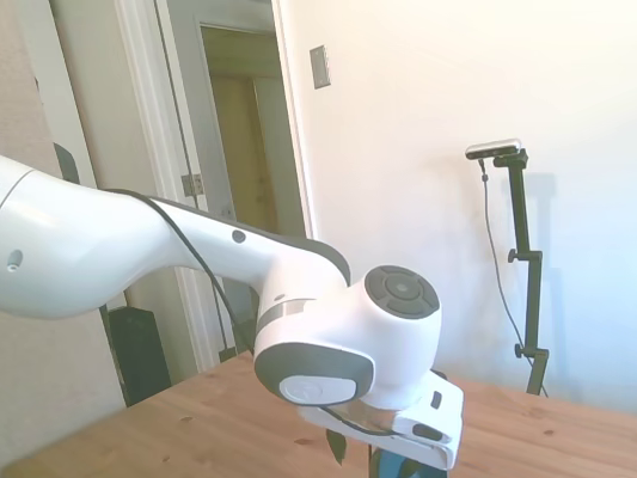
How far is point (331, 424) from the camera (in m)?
0.574
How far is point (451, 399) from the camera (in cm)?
50.8
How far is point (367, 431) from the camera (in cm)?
55.6
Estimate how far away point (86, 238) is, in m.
0.339
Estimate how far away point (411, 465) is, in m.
0.581
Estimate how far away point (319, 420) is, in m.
0.578
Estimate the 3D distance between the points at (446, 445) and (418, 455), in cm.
5.9
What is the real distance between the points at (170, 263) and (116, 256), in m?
0.096
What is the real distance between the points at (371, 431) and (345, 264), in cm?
20.2
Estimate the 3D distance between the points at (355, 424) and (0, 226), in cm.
40.1
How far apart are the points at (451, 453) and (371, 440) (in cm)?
10.0
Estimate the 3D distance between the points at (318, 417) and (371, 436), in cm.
6.8
